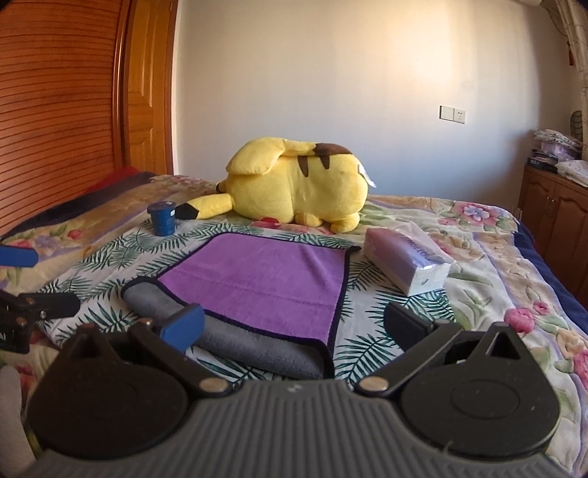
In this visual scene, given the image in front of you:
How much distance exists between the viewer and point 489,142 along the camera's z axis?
49.02 inches

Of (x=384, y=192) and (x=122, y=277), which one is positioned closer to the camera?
(x=122, y=277)

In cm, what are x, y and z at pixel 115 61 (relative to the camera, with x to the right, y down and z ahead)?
(-65.1, -64.8, 65.4)

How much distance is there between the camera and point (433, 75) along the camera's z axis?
120.7 centimetres

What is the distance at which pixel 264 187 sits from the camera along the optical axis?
652mm

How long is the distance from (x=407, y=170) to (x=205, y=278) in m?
1.43

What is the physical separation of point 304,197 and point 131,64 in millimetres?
1496

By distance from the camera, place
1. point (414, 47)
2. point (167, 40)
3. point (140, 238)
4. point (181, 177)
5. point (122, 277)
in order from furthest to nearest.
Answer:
point (167, 40)
point (414, 47)
point (181, 177)
point (140, 238)
point (122, 277)

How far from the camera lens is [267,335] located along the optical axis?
11.51 inches

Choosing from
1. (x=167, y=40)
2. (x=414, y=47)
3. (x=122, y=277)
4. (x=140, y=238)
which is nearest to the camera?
(x=122, y=277)

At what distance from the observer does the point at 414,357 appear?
0.07m

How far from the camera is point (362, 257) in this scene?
49.5cm

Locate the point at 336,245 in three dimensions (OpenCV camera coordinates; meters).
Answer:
(0.080, 0.008, 0.540)

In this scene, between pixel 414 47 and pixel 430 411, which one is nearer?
pixel 430 411

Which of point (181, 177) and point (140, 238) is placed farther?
point (181, 177)

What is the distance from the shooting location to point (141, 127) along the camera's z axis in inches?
55.92

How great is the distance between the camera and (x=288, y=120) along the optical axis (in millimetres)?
1555

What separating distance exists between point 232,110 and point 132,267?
150.4 cm

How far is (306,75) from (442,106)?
82.5cm

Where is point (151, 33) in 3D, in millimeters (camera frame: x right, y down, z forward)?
(-956, -1379, 1211)

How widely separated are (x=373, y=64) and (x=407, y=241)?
1.36m

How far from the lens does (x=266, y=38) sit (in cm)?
135.2

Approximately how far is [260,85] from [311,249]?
142.5 cm
